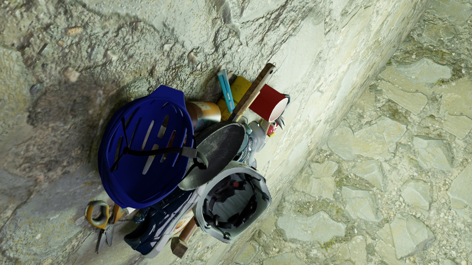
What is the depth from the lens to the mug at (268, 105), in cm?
98.5
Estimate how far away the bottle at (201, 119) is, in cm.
71.6
